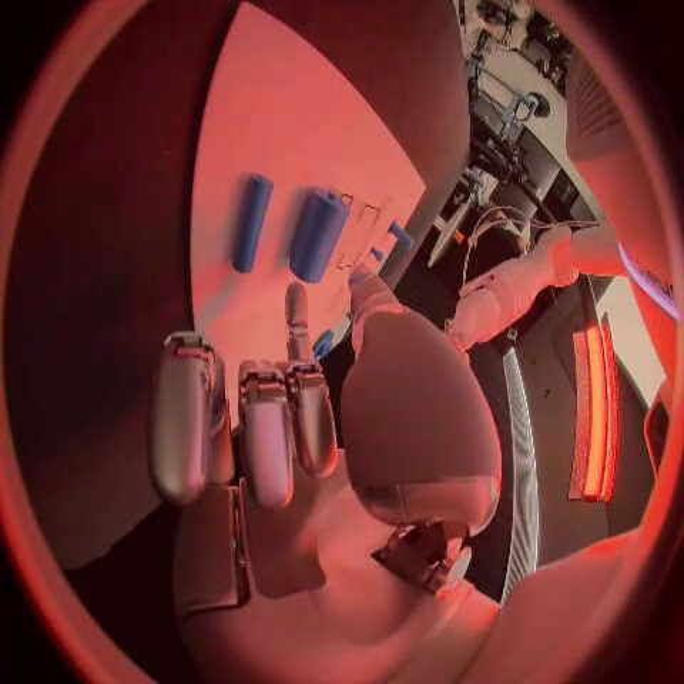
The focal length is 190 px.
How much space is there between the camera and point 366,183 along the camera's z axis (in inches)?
7.09

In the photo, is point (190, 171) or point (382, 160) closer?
point (190, 171)

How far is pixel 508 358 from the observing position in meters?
2.235

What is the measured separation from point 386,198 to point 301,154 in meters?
0.168

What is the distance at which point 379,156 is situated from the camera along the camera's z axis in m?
0.165

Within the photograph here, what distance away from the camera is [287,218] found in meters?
0.135

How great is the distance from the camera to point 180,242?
8.2cm

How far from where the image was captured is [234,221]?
10.2cm

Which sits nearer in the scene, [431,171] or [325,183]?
[325,183]

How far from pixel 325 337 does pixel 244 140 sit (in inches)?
12.60

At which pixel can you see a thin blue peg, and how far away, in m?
[252,224], 0.099 m

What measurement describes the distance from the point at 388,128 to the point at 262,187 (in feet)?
0.491

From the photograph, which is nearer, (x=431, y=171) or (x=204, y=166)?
(x=204, y=166)

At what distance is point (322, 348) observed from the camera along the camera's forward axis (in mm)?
386

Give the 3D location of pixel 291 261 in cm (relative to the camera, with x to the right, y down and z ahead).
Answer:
(-4.1, -5.6, 16.2)

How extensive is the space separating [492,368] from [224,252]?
2.851 metres

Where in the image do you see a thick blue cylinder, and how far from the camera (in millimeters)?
[317, 235], 139 millimeters

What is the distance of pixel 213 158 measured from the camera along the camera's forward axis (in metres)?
0.068

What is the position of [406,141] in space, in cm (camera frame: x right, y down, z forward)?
(8.6, -19.7, 18.1)
